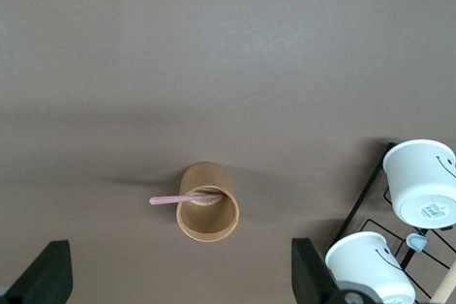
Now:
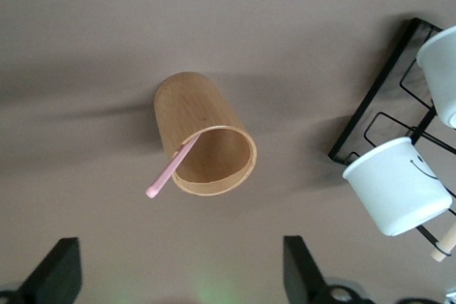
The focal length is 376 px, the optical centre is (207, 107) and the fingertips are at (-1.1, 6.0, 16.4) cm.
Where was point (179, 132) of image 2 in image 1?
[187, 189]
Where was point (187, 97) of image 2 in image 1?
[200, 171]
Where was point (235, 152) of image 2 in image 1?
[228, 217]
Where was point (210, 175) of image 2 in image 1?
[207, 230]
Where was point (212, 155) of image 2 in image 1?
[214, 220]
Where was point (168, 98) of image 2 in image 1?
[189, 173]
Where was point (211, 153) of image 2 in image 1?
[213, 218]
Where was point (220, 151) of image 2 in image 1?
[220, 219]
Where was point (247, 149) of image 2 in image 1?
[233, 211]
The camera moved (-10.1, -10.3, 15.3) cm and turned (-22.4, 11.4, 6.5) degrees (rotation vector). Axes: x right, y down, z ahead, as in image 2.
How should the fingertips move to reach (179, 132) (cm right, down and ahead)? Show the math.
Same point in image 1: (187, 189)
Lens distortion: small
Corrected for the turn = (187, 189) rotated by (22.4, -11.4, -6.5) degrees = (111, 46)
Parallax in y = 46 - 132 = -86 px
Pixels from centre = 46 - 107 = -61 px
Depth = (focal length · move down - pixels from centre · move ahead) / parallax = (376 · (-10.3) - (-61) · 15.3) / (-86) = (-3872.8 - (-933.3)) / (-86) = -2939.5 / (-86) = 34.2 cm
Right of the camera = (x - centre x) · depth / focal length = (179 - 207) · 34.2 / 376 = -2.5 cm
Down from the camera = (y - centre y) · depth / focal length = (132 - 107) · 34.2 / 376 = 2.3 cm
From the fingertips = (right, down, depth) - fingertips = (-2.5, 2.3, 34.2) - (-1.1, 6.0, 16.4) = (-1.4, -3.7, 17.8) cm
Would the fingertips close on that exact spot? no
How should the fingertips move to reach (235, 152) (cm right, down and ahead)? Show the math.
Same point in image 1: (228, 217)
Lens distortion: small
Corrected for the turn = (228, 217) rotated by (22.4, -11.4, -6.5) degrees = (156, 68)
Parallax in y = 68 - 152 = -84 px
Pixels from centre = 68 - 107 = -39 px
Depth = (focal length · move down - pixels from centre · move ahead) / parallax = (376 · (-10.3) - (-39) · 15.3) / (-84) = (-3872.8 - (-596.7)) / (-84) = -3276.1 / (-84) = 39.0 cm
Right of the camera = (x - centre x) · depth / focal length = (235 - 207) · 39.0 / 376 = 2.9 cm
Down from the camera = (y - centre y) · depth / focal length = (152 - 107) · 39.0 / 376 = 4.7 cm
From the fingertips = (right, down, depth) - fingertips = (2.9, 4.7, 39.0) - (-1.1, 6.0, 16.4) = (4.0, -1.3, 22.6) cm
Would the fingertips close on that exact spot? no
